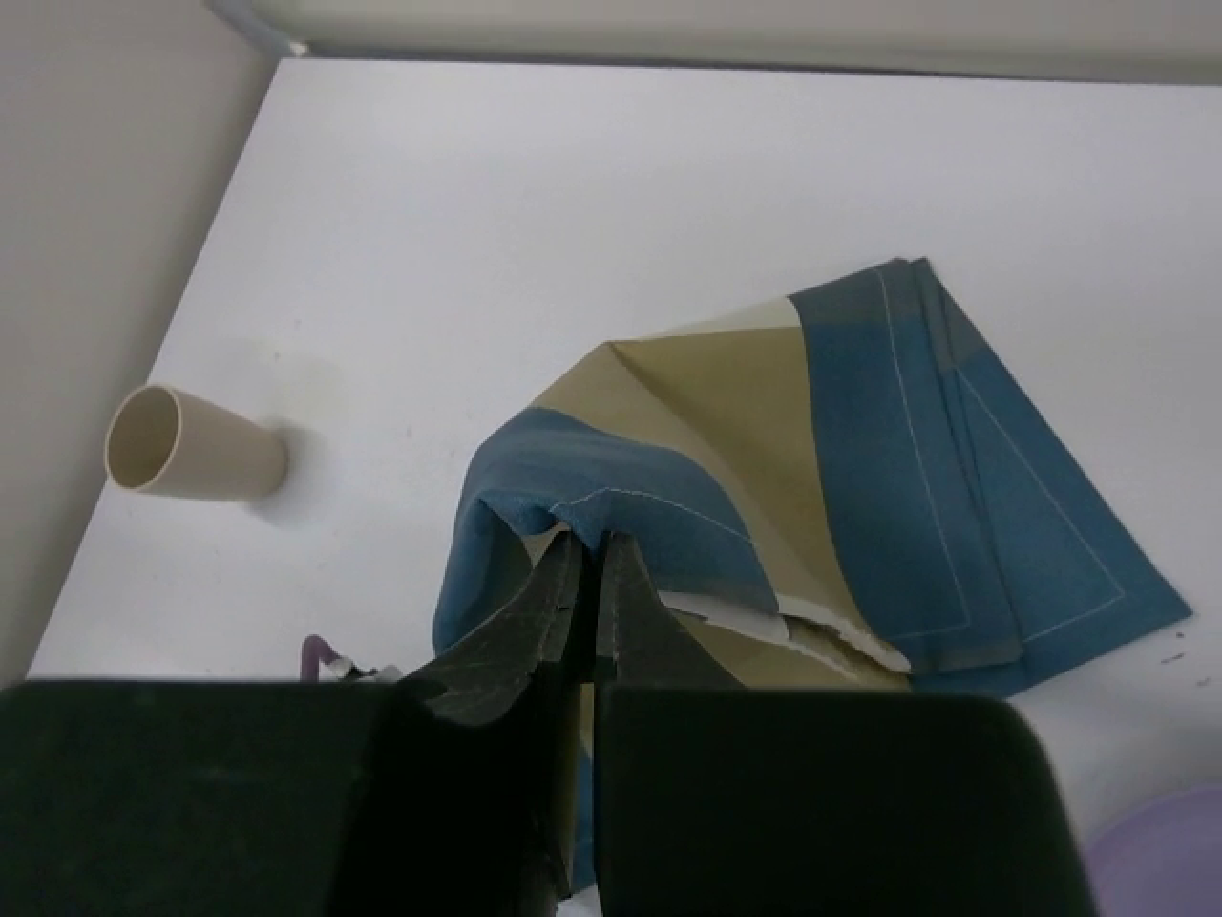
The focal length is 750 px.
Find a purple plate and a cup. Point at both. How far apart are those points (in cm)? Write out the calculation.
Purple plate: at (1156, 864), depth ≈ 32.6 cm
Cup: at (176, 444), depth ≈ 50.1 cm
Offset in the image plane ≈ 56.8 cm
Depth offset = 50.1 - 32.6 = 17.5 cm
Straight-line distance = √(offset in the image plane² + depth offset²) = √(56.8² + 17.5²) = 59.4 cm
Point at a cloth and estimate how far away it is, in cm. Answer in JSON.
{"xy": [825, 463], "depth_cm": 41.4}
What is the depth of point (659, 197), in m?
0.514
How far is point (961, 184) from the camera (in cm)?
43.3
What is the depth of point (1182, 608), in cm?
34.4
